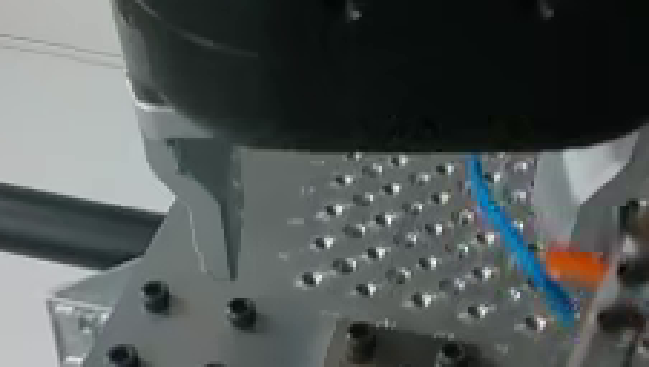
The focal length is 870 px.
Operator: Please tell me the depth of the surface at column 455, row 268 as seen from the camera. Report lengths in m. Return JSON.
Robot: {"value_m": 0.323}
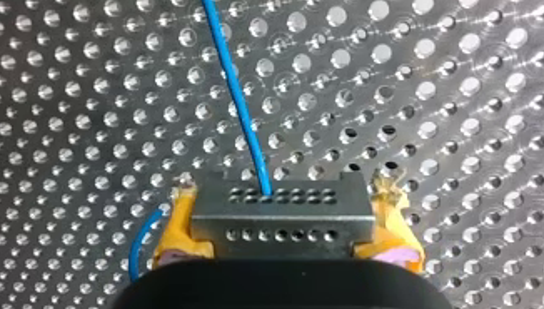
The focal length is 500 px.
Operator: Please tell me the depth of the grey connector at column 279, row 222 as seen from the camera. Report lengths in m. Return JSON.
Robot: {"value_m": 0.117}
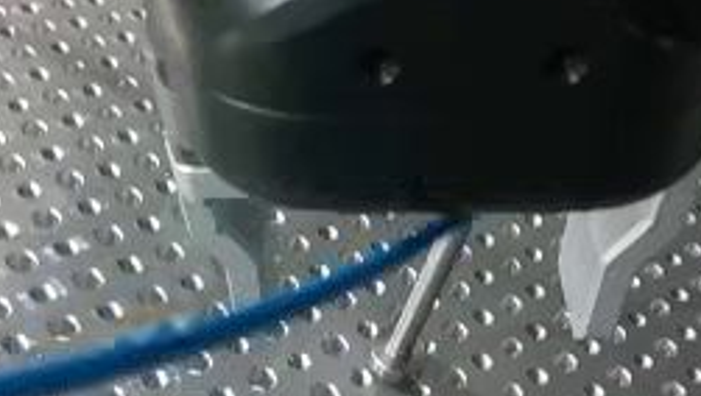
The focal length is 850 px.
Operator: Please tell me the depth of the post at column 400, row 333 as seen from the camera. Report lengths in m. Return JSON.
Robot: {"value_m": 0.256}
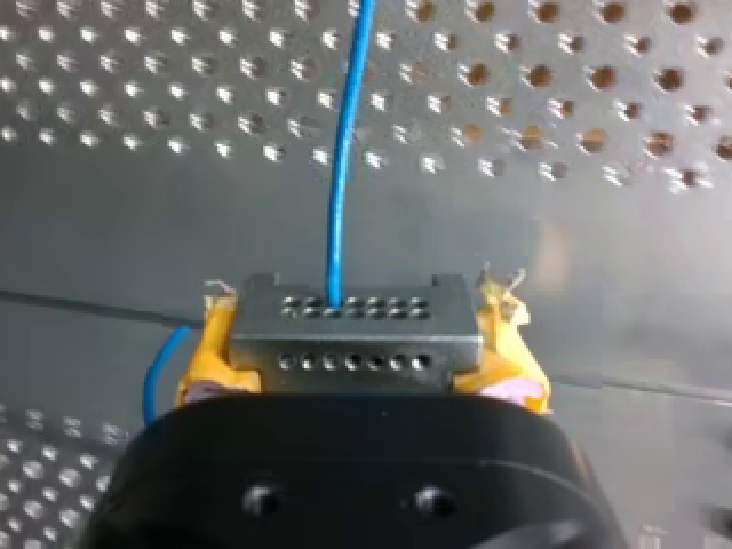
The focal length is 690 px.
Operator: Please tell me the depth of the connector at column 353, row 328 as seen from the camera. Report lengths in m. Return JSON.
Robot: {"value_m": 0.119}
